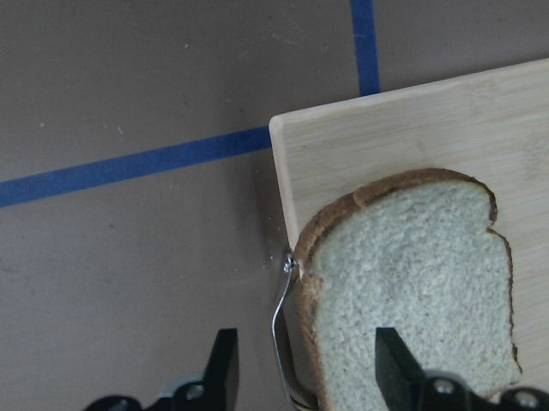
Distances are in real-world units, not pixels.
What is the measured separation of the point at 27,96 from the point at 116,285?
86mm

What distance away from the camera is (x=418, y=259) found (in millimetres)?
179

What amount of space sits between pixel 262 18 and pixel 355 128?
59 mm

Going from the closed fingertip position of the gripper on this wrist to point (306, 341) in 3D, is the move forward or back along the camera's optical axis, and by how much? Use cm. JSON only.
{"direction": "forward", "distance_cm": 2.4}

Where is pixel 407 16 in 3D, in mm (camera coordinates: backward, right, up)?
(-172, 55, 81)

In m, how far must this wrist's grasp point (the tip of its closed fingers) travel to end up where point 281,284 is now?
0.044

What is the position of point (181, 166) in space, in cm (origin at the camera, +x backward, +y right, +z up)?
(-17.0, -4.2, 1.6)

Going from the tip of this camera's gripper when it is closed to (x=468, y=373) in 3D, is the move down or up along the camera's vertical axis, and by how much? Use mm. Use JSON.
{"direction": "down", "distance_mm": 29}

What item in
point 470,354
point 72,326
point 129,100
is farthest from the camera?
point 470,354

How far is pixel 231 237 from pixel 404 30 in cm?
12.1

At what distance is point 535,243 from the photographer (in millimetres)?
210

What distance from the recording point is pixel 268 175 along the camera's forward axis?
0.180m

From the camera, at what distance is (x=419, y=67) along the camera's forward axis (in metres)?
0.180

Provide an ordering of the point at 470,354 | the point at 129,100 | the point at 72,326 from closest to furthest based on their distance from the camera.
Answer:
the point at 129,100 → the point at 72,326 → the point at 470,354

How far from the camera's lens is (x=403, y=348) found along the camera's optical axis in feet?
0.443

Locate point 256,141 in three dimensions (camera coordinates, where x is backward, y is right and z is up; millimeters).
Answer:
(-174, -10, 27)

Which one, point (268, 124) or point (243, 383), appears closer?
point (268, 124)

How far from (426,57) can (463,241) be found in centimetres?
8.6

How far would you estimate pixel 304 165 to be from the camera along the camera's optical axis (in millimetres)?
168

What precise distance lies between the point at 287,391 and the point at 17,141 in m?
0.178

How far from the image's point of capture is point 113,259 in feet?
0.575

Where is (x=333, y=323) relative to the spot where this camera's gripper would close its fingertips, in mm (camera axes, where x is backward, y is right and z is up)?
(-19, 13, 6)

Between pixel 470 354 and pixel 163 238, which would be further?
pixel 470 354

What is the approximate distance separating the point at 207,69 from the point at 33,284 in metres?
0.118

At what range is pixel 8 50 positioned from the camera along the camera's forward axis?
14.4 centimetres

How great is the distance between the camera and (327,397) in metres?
0.190

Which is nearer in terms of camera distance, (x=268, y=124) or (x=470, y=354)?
(x=268, y=124)
